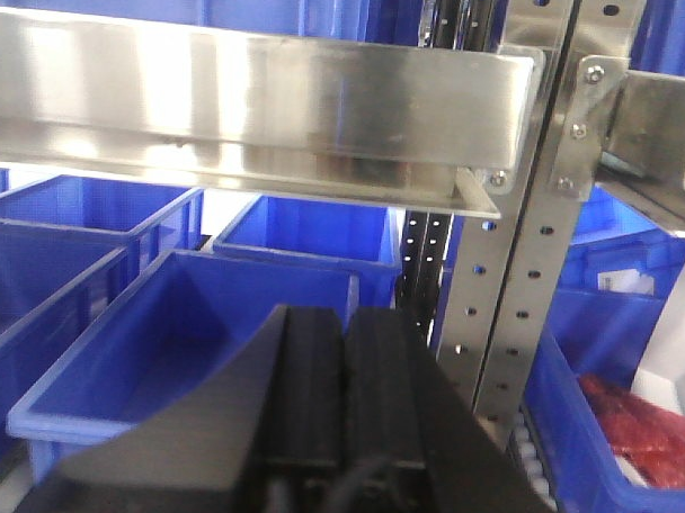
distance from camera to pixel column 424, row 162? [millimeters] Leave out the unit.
349
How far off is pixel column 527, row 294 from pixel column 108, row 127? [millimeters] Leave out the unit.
409
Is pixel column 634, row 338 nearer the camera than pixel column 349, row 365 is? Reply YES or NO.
NO
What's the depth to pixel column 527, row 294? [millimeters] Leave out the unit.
558
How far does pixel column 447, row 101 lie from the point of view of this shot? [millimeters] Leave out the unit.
332
